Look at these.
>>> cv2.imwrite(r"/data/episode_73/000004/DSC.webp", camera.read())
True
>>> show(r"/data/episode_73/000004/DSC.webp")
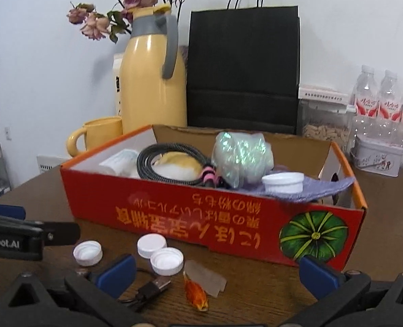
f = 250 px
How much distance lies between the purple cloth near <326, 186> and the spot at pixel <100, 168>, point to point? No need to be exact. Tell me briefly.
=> Roughly 0.24 m in a straight line.
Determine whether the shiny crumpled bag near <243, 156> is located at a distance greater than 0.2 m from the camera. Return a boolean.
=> true
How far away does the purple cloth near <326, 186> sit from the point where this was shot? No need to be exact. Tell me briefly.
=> Its depth is about 0.20 m.
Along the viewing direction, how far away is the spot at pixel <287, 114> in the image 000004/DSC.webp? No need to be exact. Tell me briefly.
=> About 0.50 m from the camera.
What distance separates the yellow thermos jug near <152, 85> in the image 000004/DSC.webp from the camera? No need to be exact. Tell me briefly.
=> 0.45 m or so.
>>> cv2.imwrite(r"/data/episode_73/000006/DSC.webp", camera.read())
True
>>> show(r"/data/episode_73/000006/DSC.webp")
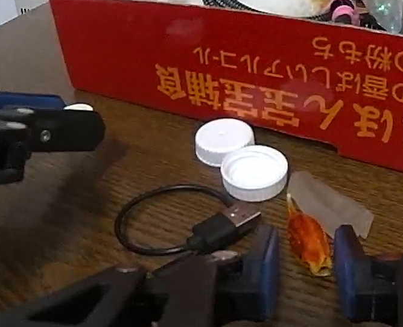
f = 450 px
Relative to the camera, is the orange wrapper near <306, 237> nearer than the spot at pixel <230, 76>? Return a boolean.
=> true
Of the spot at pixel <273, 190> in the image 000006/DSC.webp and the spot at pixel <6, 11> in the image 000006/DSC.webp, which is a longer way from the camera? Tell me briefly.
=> That's the spot at pixel <6, 11> in the image 000006/DSC.webp.
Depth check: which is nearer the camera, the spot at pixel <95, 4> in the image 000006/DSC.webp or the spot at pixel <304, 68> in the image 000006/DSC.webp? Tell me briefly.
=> The spot at pixel <304, 68> in the image 000006/DSC.webp is closer to the camera.
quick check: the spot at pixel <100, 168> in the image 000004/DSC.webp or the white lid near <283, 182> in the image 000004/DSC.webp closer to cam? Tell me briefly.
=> The white lid near <283, 182> in the image 000004/DSC.webp, it seems.
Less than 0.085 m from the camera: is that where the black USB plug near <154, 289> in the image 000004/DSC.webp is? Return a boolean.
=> false
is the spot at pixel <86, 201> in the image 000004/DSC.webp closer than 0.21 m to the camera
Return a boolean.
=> false
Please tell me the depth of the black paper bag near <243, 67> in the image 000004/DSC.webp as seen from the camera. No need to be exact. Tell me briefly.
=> Somewhere near 0.51 m.
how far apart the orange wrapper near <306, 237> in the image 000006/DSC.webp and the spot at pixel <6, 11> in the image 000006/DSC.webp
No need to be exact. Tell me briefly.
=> Roughly 1.42 m in a straight line.
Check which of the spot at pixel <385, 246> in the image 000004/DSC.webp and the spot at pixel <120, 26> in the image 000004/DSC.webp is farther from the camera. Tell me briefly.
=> It would be the spot at pixel <120, 26> in the image 000004/DSC.webp.
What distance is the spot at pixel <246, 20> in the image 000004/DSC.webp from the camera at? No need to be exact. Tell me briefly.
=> That's 0.48 m.
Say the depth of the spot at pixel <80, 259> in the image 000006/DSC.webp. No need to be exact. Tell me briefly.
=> Estimated at 0.18 m.
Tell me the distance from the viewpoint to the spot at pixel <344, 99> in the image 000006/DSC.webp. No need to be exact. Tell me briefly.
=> About 0.19 m.
